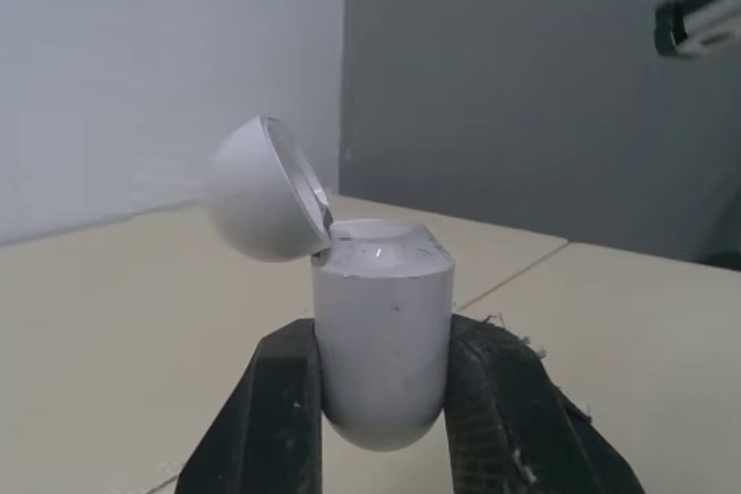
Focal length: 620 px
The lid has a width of 17 mm.
